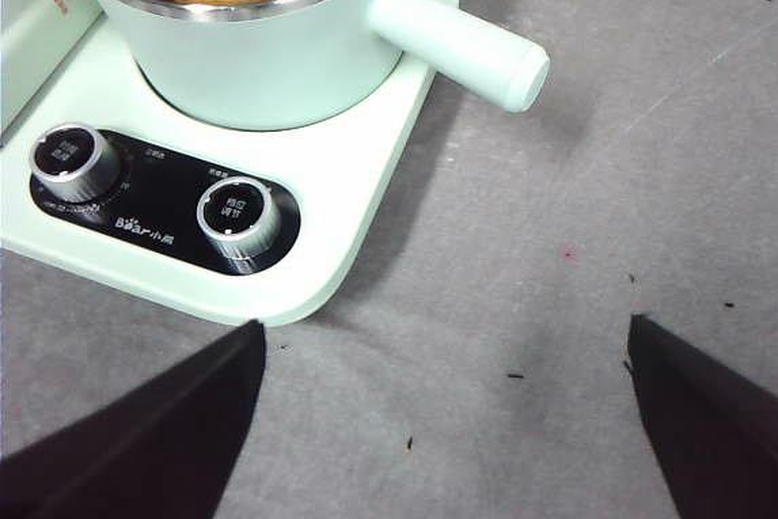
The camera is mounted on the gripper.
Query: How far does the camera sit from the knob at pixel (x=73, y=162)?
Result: 28.1 centimeters
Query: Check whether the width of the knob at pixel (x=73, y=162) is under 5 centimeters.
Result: Yep
